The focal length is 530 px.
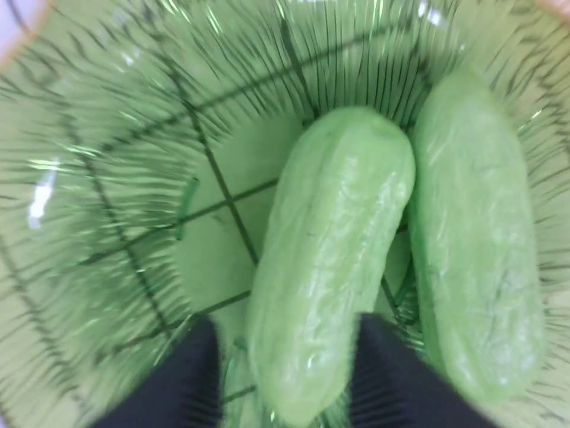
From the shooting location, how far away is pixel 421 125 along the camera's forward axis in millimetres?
205

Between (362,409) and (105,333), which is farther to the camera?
(105,333)

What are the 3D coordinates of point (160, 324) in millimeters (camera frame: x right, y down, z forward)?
(-52, 46, 223)

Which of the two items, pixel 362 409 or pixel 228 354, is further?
pixel 228 354

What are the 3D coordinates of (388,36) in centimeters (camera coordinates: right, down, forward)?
(4.1, -7.1, 21.5)

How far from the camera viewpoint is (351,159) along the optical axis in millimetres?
183

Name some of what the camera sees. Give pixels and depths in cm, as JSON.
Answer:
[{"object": "pointed cucumber", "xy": [329, 256], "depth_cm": 18.3}]

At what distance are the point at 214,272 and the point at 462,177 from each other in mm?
105

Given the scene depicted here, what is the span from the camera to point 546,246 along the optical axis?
0.22 meters

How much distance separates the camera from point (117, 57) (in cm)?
19.8

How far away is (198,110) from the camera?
213 millimetres

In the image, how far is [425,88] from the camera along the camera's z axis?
0.22m

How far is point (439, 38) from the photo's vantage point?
0.21m

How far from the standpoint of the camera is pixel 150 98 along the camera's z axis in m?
0.21

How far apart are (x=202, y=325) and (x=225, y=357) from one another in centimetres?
12.6

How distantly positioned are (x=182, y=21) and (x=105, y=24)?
2.8cm

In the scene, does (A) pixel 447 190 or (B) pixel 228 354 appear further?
(B) pixel 228 354
